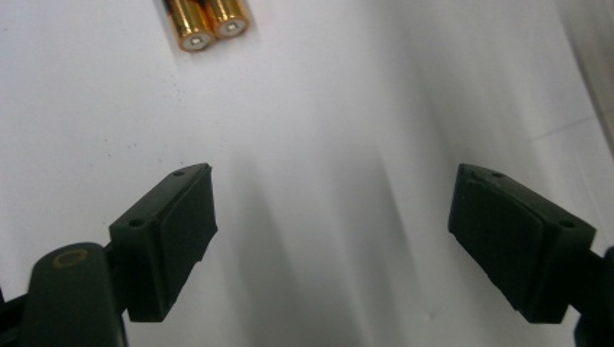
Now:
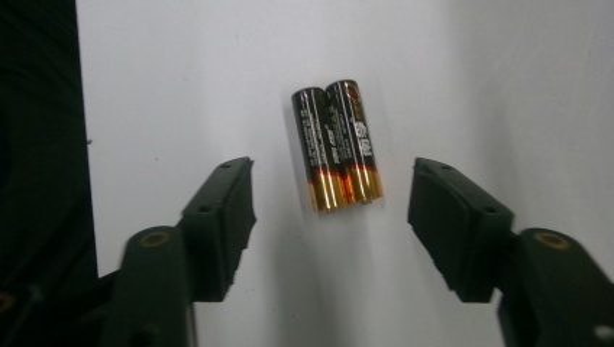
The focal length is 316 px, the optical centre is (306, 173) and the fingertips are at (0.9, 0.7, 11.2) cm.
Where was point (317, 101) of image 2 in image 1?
out of view
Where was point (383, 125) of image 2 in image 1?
out of view
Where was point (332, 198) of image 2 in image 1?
[192, 23]
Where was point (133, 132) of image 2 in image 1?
out of view
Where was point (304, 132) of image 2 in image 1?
out of view
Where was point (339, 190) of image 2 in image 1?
[199, 16]
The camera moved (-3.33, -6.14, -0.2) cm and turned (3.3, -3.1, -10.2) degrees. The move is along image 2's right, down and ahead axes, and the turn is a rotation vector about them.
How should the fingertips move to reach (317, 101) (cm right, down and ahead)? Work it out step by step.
Same point in image 1: out of view, so can't triangulate
Depth by eye ~ 12.5 cm
Right of the camera = (x - centre x) * depth / focal length = (317 - 306) * 12.5 / 316 = 0.4 cm
Down from the camera = (y - centre y) * depth / focal length = (101 - 173) * 12.5 / 316 = -2.8 cm
Offset = (right, down, depth) - fingertips = (0.4, -2.8, 12.5) - (0.9, 0.7, 11.2) = (-0.5, -3.5, 1.3) cm
If I closed now, would that point be between the fingertips? no
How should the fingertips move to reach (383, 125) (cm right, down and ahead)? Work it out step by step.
Same point in image 1: out of view, so can't triangulate
Depth by eye ~ 13.7 cm
Right of the camera = (x - centre x) * depth / focal length = (383 - 306) * 13.7 / 316 = 3.3 cm
Down from the camera = (y - centre y) * depth / focal length = (125 - 173) * 13.7 / 316 = -2.1 cm
Offset = (right, down, depth) - fingertips = (3.3, -2.1, 13.7) - (0.9, 0.7, 11.2) = (2.4, -2.8, 2.5) cm
If I closed now, would that point be between the fingertips? no
